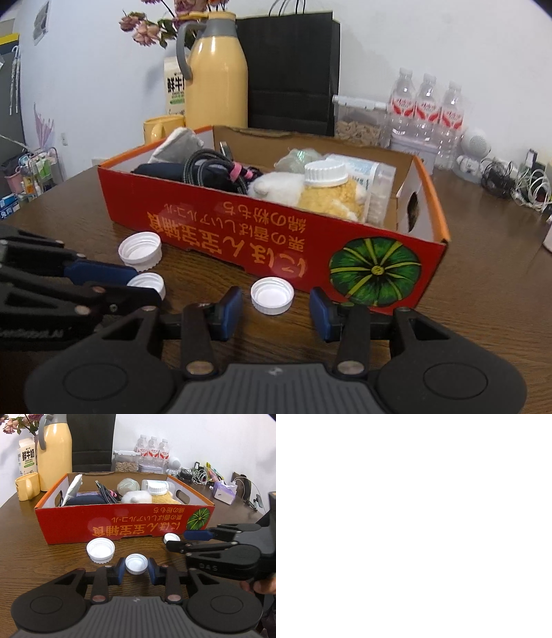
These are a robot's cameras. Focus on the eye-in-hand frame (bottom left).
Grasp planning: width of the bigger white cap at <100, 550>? 4.0 cm
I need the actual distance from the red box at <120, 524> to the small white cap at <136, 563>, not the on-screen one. 6.8 cm
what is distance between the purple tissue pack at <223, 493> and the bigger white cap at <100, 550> 58.8 cm
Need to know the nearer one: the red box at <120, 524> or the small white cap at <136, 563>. the small white cap
